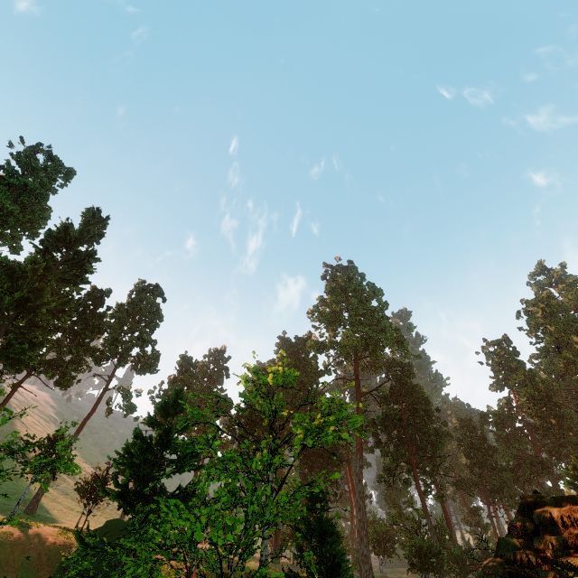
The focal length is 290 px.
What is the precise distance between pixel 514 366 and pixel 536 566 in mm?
54072

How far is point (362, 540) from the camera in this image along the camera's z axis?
36344 millimetres

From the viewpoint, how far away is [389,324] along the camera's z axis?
50344 millimetres

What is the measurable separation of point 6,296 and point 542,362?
83.0 m

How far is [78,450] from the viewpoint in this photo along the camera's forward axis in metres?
78.1

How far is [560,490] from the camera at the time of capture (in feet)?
133

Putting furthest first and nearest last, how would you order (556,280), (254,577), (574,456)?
(556,280) → (574,456) → (254,577)

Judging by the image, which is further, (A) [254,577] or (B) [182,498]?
(B) [182,498]

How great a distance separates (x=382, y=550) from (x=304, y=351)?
108 feet

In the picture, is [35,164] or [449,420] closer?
[35,164]

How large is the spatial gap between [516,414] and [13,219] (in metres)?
74.4

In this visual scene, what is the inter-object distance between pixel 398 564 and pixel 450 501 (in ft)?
76.0

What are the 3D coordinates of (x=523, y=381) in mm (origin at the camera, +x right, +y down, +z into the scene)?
(40775, 16106, 50281)

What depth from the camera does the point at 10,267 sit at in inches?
1151

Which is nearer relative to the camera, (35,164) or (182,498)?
(182,498)

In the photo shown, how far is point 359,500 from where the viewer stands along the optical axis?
39.4 m

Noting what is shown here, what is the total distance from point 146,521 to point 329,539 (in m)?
14.5

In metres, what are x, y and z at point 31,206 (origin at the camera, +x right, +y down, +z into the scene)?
(-34.21, -10.96, 38.34)

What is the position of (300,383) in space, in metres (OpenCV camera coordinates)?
(2.07, 17.31, 53.00)

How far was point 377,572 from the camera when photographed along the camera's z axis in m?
60.1

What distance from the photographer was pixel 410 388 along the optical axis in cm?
5003

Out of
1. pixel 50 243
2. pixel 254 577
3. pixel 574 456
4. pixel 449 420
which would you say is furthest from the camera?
pixel 449 420

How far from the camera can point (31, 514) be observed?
29.3m
